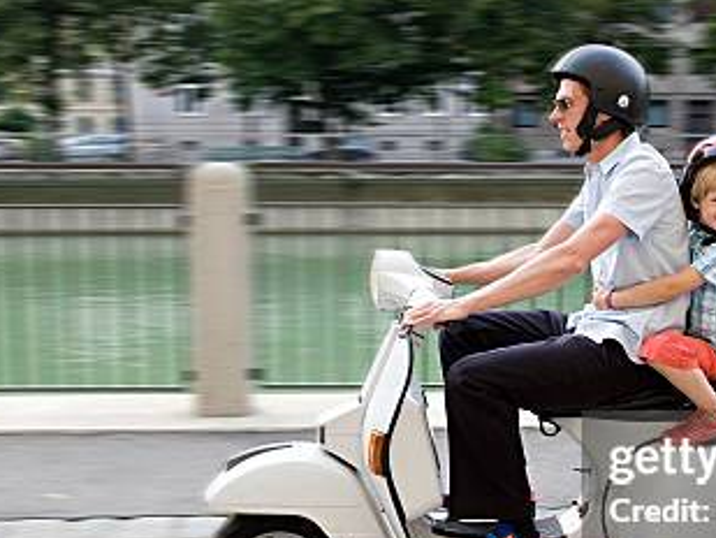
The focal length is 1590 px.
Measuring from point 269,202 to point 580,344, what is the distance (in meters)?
4.12

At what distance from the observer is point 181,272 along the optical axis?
8614mm

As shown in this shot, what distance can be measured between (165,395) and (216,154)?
252 inches

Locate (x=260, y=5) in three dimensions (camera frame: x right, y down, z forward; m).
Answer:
(-2.42, -6.58, 40.21)

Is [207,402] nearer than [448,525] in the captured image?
No

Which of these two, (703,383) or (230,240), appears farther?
(230,240)

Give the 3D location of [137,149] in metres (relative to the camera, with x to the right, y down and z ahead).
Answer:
(-1.82, -0.99, 13.36)

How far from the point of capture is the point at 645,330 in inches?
174

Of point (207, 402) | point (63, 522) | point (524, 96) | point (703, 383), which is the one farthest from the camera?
point (524, 96)

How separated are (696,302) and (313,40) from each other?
36154 millimetres

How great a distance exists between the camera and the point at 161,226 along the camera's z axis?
866 centimetres

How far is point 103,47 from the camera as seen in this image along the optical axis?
4489 centimetres

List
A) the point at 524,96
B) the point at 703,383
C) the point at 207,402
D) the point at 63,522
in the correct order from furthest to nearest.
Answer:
the point at 524,96 → the point at 207,402 → the point at 63,522 → the point at 703,383

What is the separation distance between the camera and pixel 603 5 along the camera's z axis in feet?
135

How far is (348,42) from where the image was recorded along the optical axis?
4015cm

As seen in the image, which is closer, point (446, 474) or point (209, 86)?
point (446, 474)

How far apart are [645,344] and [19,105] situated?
45.0m

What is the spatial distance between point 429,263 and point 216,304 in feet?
3.86

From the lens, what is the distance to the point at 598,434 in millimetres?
4492

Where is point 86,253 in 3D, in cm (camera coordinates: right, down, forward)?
(-148, -8, 878)

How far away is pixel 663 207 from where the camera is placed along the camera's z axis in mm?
4353

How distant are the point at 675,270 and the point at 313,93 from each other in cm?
3843

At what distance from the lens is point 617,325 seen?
4438mm
